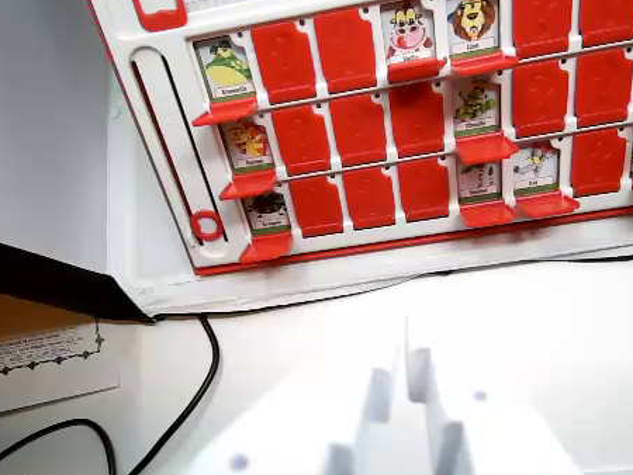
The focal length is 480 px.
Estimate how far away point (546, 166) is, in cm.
27.6
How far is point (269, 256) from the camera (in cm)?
28.6
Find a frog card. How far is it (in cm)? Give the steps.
Location: (224, 61)
Opposite edges: (204, 75), (247, 61)
Size in the image = sqrt((247 - 204)^2 + (75 - 61)^2) = 45 px
Actual size: about 2.4 cm
Distance = focal length * actual size / size in the image = 480 * 2.4 / 45 = 25.6 cm
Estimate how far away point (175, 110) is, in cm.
26.2
